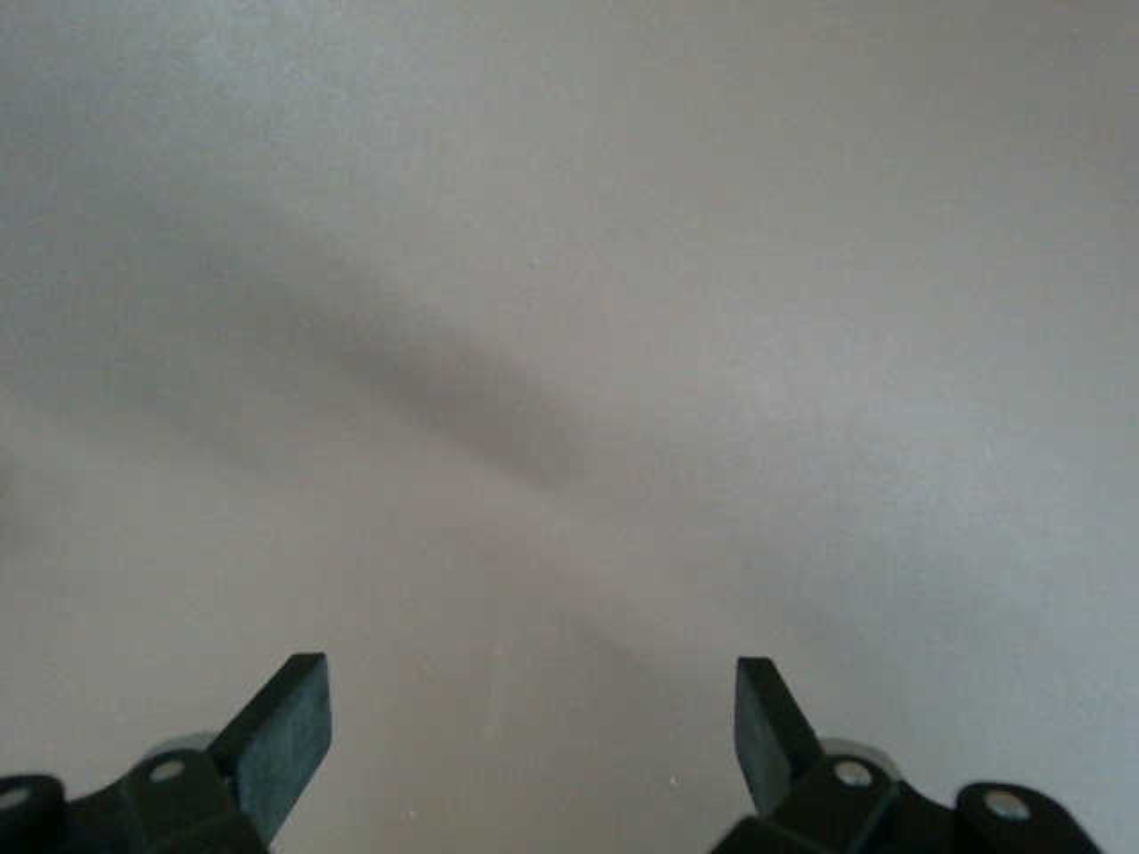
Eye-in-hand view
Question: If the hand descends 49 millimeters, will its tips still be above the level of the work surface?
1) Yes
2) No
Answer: 1

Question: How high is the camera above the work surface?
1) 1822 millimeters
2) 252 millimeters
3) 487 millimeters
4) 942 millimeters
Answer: 2

